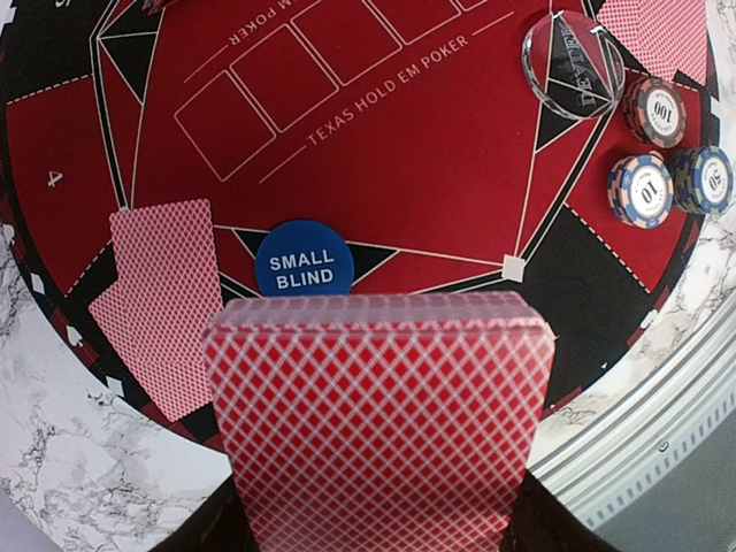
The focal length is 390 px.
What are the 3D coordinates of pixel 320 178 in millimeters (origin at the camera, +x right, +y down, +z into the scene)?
(-26, -50, 178)

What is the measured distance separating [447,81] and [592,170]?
0.299 feet

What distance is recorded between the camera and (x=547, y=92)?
16.8 cm

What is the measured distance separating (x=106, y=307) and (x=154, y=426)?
3.26 inches

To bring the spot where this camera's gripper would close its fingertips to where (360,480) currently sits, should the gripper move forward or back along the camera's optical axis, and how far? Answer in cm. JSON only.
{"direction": "back", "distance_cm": 2.3}

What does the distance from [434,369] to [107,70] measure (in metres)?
0.224

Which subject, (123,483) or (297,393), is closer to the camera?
(297,393)

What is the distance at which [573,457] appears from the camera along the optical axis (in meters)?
0.234

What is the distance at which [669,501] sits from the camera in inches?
10.38

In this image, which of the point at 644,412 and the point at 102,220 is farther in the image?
the point at 644,412

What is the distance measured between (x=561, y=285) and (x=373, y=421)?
16.8 centimetres

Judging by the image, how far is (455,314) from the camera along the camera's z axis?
0.215 ft

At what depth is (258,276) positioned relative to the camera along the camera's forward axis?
0.185m

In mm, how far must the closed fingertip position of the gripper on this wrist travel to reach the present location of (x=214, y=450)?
170

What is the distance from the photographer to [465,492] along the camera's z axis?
0.236ft

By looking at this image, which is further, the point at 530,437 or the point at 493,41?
the point at 493,41

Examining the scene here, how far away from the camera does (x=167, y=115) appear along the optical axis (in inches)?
6.52

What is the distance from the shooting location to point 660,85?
153 millimetres

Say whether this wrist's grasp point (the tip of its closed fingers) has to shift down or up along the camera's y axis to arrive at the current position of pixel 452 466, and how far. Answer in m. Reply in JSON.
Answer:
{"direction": "up", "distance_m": 0.017}

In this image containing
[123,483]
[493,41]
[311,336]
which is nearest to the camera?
[311,336]

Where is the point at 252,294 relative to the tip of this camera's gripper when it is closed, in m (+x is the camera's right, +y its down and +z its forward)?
(-0.063, -0.048, 0.099)

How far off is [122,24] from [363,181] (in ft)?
0.545

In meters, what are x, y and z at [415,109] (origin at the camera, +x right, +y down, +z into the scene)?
(0.019, -0.083, 0.172)

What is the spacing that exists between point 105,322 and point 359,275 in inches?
6.09

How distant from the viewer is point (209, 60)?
16.0cm

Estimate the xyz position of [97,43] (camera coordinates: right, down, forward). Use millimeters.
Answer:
(-156, -135, 150)

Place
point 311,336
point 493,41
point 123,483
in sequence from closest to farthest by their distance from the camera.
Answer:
point 311,336, point 493,41, point 123,483
